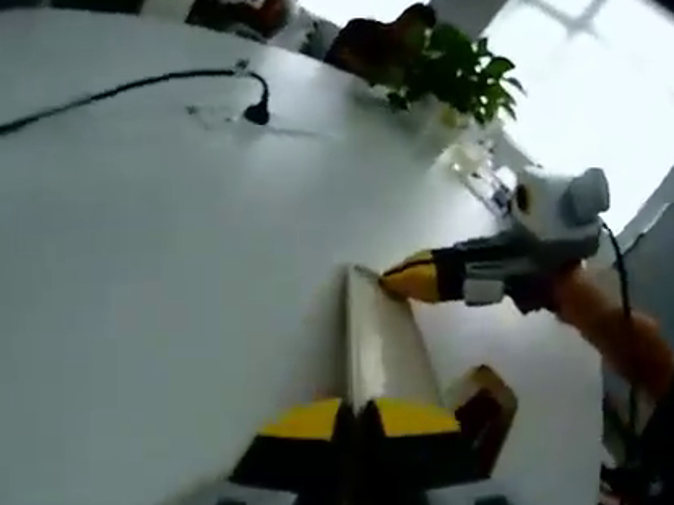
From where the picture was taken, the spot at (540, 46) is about 1779mm away.
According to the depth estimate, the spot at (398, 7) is 2435mm from the camera.
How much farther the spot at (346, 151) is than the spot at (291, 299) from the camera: 269mm.
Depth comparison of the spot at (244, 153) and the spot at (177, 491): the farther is the spot at (244, 153).
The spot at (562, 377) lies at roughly 322mm from the camera.
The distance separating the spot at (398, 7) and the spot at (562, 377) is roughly 3177mm.
